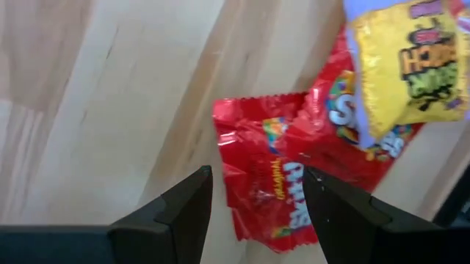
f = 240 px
How far are the tips of the gripper jaws from the red candy packet at (x=261, y=174), in millimetres? Use a full sentence.
The distance separating the red candy packet at (x=261, y=174) from the fingertips is 4 millimetres.

